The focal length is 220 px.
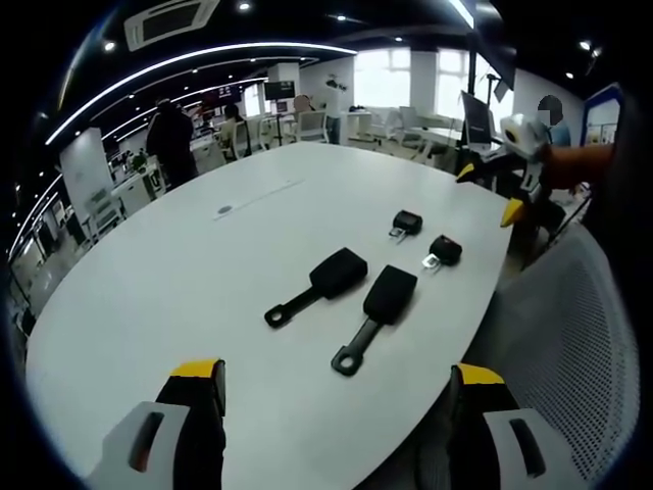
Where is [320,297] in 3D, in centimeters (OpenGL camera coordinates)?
(-2.0, -5.0, -29.7)

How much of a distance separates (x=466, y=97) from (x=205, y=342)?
46.73 inches

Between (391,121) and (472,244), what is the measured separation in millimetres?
3510

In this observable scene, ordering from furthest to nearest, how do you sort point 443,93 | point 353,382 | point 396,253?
point 443,93 > point 396,253 > point 353,382

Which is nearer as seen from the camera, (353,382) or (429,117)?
(353,382)

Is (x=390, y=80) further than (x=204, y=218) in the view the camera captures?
Yes

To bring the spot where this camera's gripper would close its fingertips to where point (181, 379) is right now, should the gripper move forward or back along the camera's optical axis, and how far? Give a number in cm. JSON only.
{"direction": "back", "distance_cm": 4.8}

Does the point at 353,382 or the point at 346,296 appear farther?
the point at 346,296

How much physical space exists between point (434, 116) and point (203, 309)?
4.32 metres

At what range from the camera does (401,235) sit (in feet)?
1.29

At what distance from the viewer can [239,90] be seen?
3028mm

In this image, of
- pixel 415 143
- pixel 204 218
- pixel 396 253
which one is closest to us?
pixel 396 253

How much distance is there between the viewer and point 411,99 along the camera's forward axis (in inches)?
120.53

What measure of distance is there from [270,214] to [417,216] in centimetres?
31.6

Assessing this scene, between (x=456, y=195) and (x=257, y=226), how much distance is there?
53.8cm

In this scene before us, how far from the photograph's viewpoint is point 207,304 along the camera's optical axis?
0.950ft

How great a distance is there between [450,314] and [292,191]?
0.48m

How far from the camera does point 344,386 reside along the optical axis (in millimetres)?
208

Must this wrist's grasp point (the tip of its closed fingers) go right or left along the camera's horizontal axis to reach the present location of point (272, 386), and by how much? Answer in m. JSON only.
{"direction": "left", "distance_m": 0.074}

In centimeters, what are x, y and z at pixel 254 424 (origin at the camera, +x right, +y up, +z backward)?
(-8.7, -17.5, -17.2)

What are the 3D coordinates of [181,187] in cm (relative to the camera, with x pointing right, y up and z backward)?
(-65.2, 31.2, -70.7)

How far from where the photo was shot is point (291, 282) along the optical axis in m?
0.32

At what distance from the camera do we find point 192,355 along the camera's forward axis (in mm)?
226

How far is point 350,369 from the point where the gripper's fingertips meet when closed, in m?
0.12

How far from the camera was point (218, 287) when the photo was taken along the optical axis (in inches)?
12.40

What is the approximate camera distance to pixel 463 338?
0.778ft

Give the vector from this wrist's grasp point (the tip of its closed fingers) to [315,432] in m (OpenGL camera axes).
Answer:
(-0.024, -0.116, -0.054)
